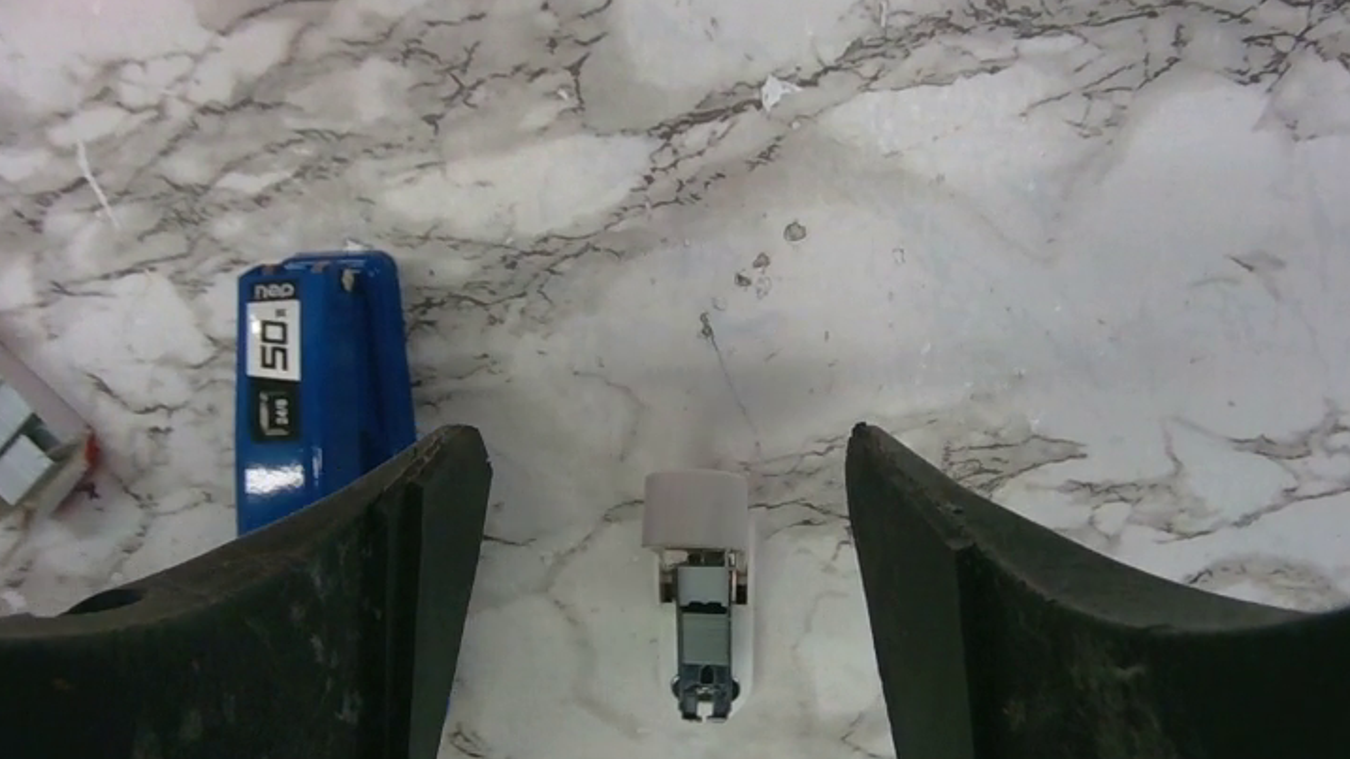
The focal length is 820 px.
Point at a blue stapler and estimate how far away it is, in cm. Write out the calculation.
Position in the image: (324, 368)
Edge pixels: (236, 395), (409, 386)
Size in pixels = sqrt((409 - 236)**2 + (395 - 386)**2) = 173 px
Real size ~ 4.3 cm
Depth = focal length * real size / size in pixels = 820 * 4.3 / 173 = 20.4 cm
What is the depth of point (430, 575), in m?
0.116
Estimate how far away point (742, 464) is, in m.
0.232
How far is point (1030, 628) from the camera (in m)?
0.067
